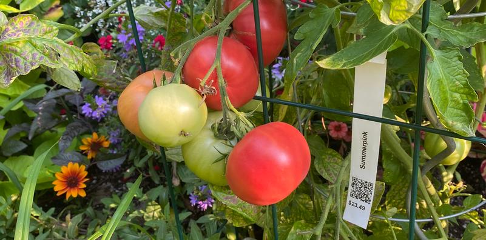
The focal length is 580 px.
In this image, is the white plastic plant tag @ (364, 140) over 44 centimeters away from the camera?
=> yep
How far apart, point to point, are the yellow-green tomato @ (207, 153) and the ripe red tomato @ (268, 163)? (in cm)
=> 7 centimeters
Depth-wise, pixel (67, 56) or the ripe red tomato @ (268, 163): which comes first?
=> the ripe red tomato @ (268, 163)
